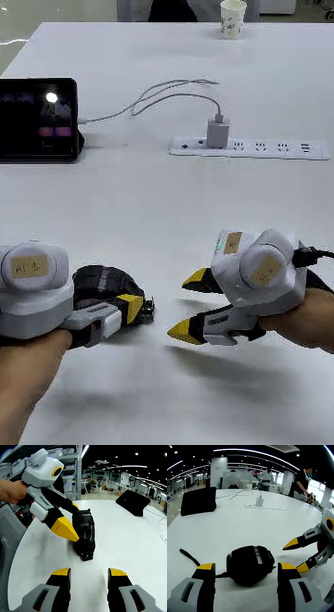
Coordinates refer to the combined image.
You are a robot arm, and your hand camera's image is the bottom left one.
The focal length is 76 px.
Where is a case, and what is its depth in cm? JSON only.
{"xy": [84, 534], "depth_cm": 14.2}
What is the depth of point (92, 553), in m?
0.162
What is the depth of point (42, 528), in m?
0.246
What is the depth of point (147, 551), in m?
0.180
